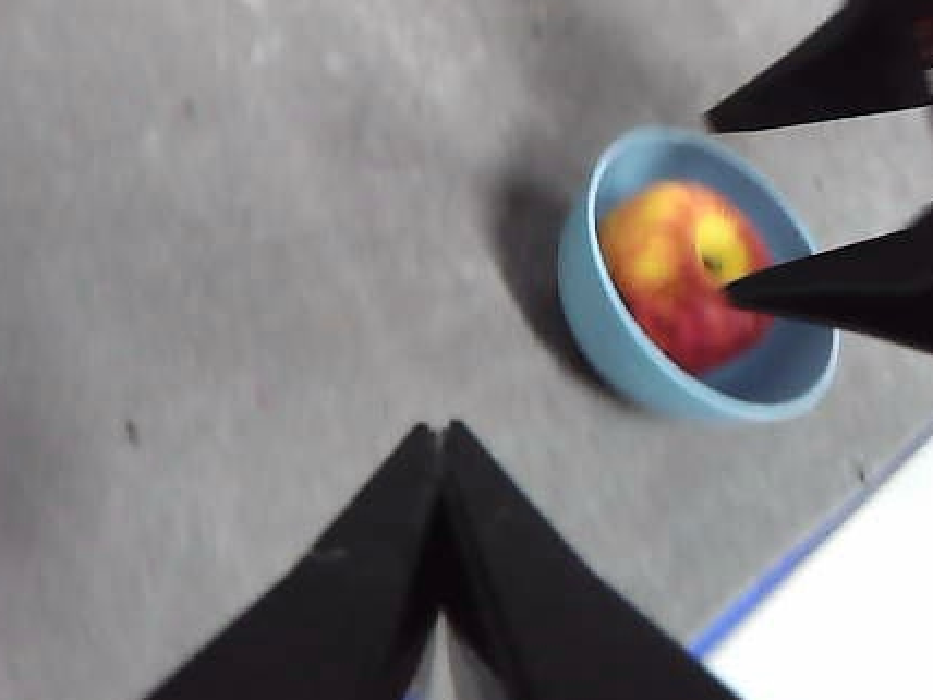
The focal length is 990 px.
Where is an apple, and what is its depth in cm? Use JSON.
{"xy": [674, 243], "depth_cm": 38.0}
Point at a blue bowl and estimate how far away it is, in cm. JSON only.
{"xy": [777, 382], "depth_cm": 38.8}
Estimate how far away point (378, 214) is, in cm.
39.5
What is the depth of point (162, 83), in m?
0.38
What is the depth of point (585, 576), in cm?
8.2
